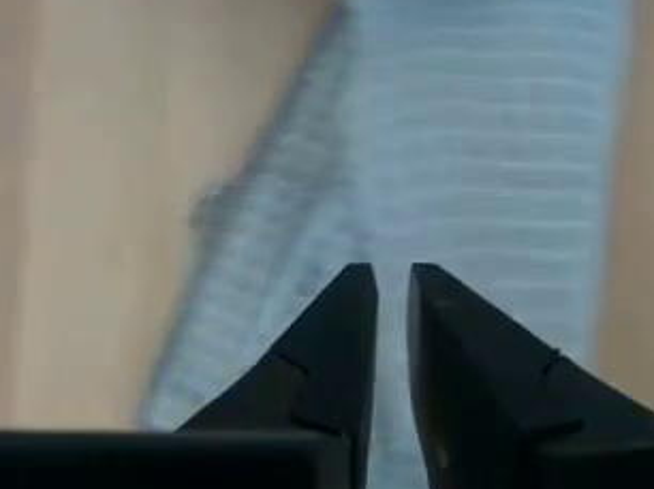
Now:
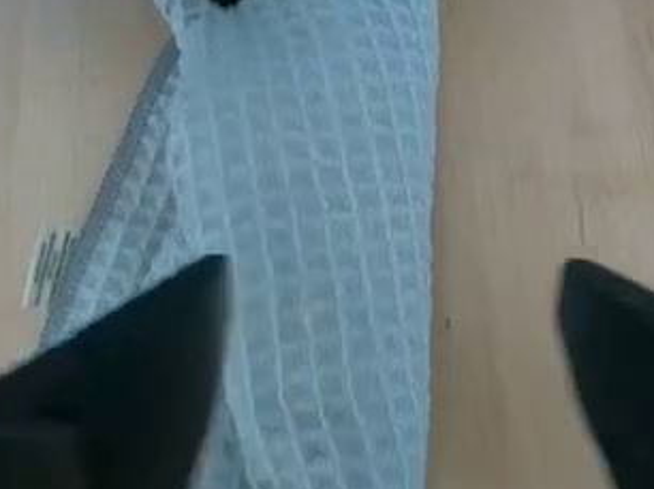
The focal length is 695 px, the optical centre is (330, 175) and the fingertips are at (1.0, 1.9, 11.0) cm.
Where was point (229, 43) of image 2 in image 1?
[412, 9]
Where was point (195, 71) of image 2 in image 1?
[375, 34]
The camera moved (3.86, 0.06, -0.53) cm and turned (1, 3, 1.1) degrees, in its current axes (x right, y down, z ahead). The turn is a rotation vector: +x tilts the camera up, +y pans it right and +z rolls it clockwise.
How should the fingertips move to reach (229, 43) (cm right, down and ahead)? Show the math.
Match in image 1: (412, 9)
Lens distortion: small
With the camera's turn undone = (412, 9) rotated by (-1, -3, -1.1) degrees = (372, 21)
Parallax in x = 372 - 229 = 143 px
Pixels from centre = 372 - 330 = 42 px
Depth = (focal length * move right - pixels from centre * move ahead) / parallax = (695 * 3.86 - 42 * (-0.53)) / 143 = (2682.7 - (-22.26)) / 143 = 2704.96 / 143 = 18.9 cm
Right of the camera = (x - centre x) * depth / focal length = (229 - 330) * 18.9 / 695 = -2.7 cm
Down from the camera = (y - centre y) * depth / focal length = (43 - 175) * 18.9 / 695 = -3.6 cm
From the fingertips = (right, down, depth) - fingertips = (-2.7, -3.6, 18.9) - (1.0, 1.9, 11.0) = (-3.7, -5.5, 7.9) cm
Between the fingers? no
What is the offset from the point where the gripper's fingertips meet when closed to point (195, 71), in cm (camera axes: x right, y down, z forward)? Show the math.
Match in image 1: (375, 34)
Lens distortion: small
With the camera's turn undone = (375, 34) rotated by (-1, -3, -1.1) degrees = (336, 46)
Parallax in x = 336 - 195 = 141 px
Pixels from centre = 336 - 330 = 6 px
Depth = (focal length * move right - pixels from centre * move ahead) / parallax = (695 * 3.86 - 6 * (-0.53)) / 141 = (2682.7 - (-3.18)) / 141 = 2685.88 / 141 = 19.0 cm
Right of the camera = (x - centre x) * depth / focal length = (195 - 330) * 19.0 / 695 = -3.7 cm
Down from the camera = (y - centre y) * depth / focal length = (71 - 175) * 19.0 / 695 = -2.8 cm
From the fingertips = (right, down, depth) - fingertips = (-3.7, -2.8, 19.0) - (1.0, 1.9, 11.0) = (-4.7, -4.7, 8.0) cm
Between the fingers? no
